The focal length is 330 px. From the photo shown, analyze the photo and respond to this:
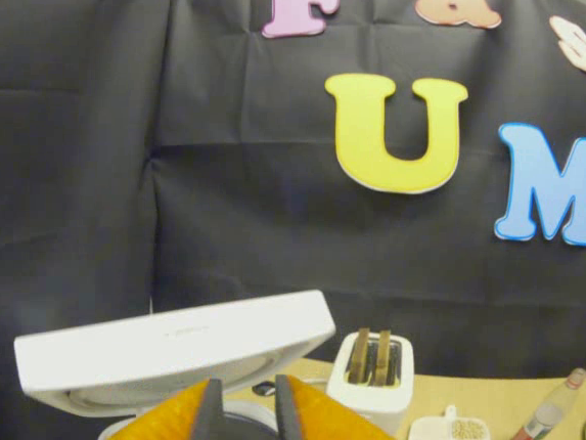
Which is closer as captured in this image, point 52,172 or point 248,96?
point 52,172

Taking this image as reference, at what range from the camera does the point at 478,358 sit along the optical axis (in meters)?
0.725

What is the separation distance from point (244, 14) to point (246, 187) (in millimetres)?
647

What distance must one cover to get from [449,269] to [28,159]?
106.9 centimetres

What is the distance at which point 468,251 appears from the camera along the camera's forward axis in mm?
732

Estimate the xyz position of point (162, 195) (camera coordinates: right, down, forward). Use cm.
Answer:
(-39.8, -8.8, 94.0)

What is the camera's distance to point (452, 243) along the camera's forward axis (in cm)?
74.3

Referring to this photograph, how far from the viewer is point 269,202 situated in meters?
0.859

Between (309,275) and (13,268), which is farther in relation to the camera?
(309,275)

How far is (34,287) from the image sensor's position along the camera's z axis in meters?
0.590

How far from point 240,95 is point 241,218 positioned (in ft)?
1.308

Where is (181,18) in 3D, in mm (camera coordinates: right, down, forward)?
(-350, -813, 893)

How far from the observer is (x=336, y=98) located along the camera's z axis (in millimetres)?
785

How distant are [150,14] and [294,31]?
50.4 centimetres

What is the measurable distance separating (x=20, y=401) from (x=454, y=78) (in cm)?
149.7

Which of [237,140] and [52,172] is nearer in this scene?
[52,172]

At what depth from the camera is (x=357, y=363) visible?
47.2 centimetres

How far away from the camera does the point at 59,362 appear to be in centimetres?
12.0

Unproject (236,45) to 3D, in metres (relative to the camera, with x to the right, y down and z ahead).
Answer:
(-0.147, -0.607, 0.855)

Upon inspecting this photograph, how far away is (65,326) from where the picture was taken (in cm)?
66.5

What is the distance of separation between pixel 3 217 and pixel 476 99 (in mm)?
1186
